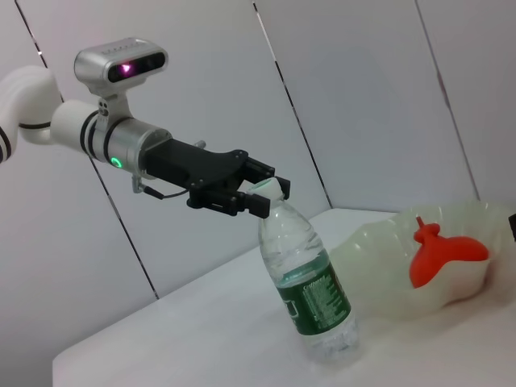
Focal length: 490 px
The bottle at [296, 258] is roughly 6.0 cm across.
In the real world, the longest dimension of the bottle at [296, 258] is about 19.4 cm.
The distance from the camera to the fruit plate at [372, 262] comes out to 61.9 cm.
